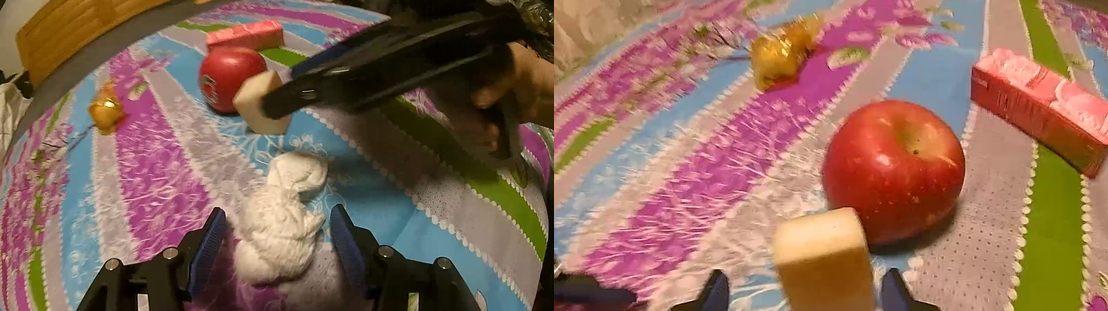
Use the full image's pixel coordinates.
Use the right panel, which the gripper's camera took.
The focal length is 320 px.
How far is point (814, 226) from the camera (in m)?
0.125
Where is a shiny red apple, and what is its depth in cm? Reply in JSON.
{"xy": [895, 169], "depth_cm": 12.6}
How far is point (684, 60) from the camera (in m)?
0.387
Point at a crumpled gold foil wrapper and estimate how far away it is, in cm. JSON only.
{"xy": [783, 49], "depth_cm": 27.5}
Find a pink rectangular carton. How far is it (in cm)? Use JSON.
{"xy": [1045, 109], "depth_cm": 16.3}
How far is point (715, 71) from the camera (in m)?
0.339
